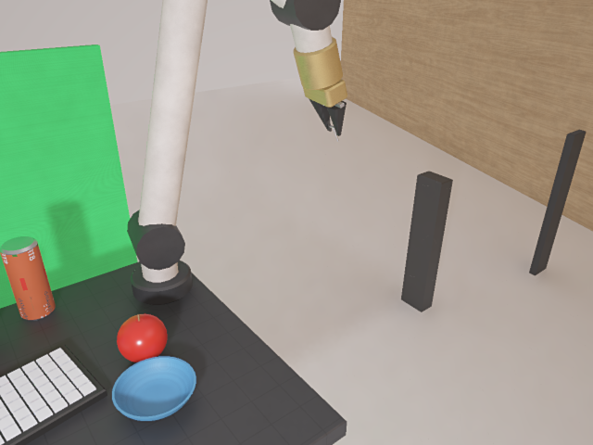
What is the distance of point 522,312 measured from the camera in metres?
1.968

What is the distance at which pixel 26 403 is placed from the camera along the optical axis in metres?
0.623

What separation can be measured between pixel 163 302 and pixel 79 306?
0.477 feet

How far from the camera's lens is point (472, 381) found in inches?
64.42

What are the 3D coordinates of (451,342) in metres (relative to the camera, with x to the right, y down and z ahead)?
(0.584, 0.452, 1.808)

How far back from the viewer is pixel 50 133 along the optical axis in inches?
39.84

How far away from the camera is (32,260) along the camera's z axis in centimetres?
75.0

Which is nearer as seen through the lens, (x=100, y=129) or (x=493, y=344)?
(x=100, y=129)

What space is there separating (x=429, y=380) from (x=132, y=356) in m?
1.231

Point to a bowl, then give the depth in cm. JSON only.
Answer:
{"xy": [154, 388], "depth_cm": 65.9}

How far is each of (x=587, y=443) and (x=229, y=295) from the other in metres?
1.361

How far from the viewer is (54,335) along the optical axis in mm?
761

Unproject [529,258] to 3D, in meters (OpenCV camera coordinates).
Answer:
(1.138, 0.174, 2.345)

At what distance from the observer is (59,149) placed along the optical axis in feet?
3.398

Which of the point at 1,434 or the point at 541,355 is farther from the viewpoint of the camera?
the point at 541,355

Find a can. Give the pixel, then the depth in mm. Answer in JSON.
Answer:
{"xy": [28, 277], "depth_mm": 753}

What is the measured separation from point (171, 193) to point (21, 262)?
0.250 metres

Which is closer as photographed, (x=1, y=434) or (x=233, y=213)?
(x=1, y=434)

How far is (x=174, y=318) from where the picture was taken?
799 millimetres
